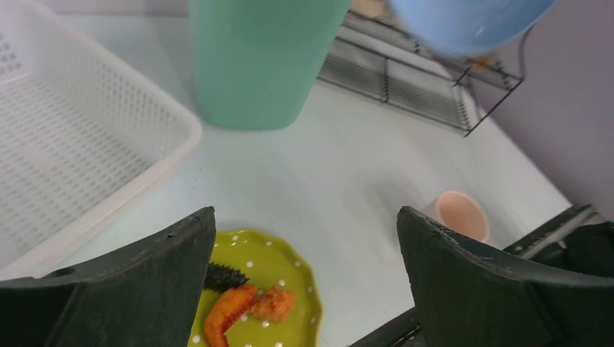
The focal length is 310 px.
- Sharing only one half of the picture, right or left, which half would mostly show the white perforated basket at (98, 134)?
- left
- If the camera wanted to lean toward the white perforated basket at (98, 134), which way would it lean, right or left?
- left
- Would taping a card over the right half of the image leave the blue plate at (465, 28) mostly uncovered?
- no
